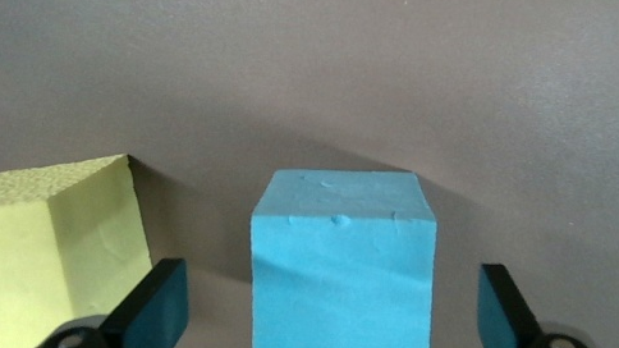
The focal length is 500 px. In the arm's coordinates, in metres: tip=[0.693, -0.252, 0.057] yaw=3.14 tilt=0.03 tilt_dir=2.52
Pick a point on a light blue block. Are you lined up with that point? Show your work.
Light blue block: at (342, 239)
Spot straight below the gripper: (333, 286)
Offset right in the image ≈ 0.004 m
Offset up in the image ≈ 0.016 m
Image right, in the arm's axes = (cos(yaw), sin(yaw)) = (cos(3.14), sin(3.14)) = (-1.000, 0.002)
Image up, in the arm's axes = (-sin(yaw), cos(yaw)) = (-0.002, -1.000)
Move = offset right × image right + offset up × image up = 0.004 × (-1.000, 0.002) + 0.016 × (-0.002, -1.000) = (-0.004, -0.016) m
Goal = tip + move = (0.693, -0.252) + (-0.004, -0.016) = (0.689, -0.268) m
Length of the move = √((-0.004)² + (-0.016)²) = 0.016 m
Lined up (within 0.02 m)? 0.016 < 0.02, so yes
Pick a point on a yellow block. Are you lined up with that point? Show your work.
Yellow block: at (49, 246)
Spot straight below the gripper: (333, 286)
Offset right in the image ≈ -0.093 m
Offset up in the image ≈ 0.017 m
Image right, in the arm's axes = (cos(yaw), sin(yaw)) = (cos(3.14), sin(3.14)) = (-1.000, 0.002)
Image up, in the arm's axes = (-sin(yaw), cos(yaw)) = (-0.002, -1.000)
Move = offset right × image right + offset up × image up = -0.093 × (-1.000, 0.002) + 0.017 × (-0.002, -1.000) = (0.093, -0.017) m
Goal = tip + move = (0.693, -0.252) + (0.093, -0.017) = (0.786, -0.269) m
Length of the move = √(0.093² + (-0.017)²) = 0.095 m
Lined up (within 0.02 m)? 0.095 ≥ 0.02, so no
